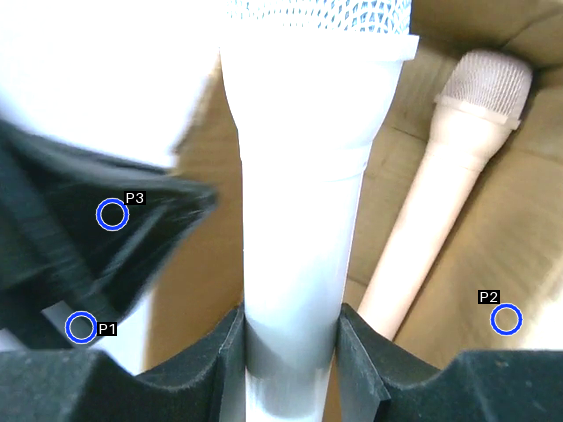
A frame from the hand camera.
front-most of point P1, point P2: Point P1.
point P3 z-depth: 14.4 cm.
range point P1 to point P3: 4.1 cm.
